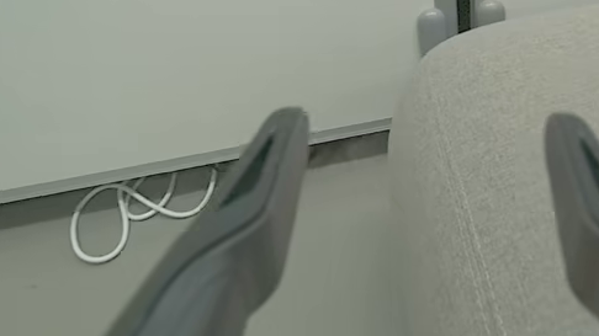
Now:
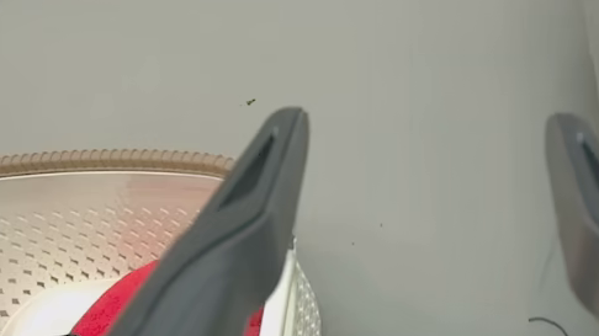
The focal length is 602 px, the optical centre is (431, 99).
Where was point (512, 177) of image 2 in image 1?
out of view
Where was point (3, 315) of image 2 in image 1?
out of view
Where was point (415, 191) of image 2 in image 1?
out of view
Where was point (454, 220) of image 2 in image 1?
out of view
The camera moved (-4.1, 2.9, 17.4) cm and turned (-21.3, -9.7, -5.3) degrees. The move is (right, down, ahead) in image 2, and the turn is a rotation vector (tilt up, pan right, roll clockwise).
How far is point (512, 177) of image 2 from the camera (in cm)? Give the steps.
In image 1: out of view, so can't triangulate
Estimated depth ≈ 48.1 cm
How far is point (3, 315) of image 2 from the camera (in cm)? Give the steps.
In image 1: out of view, so can't triangulate
Estimated depth ≈ 43.3 cm
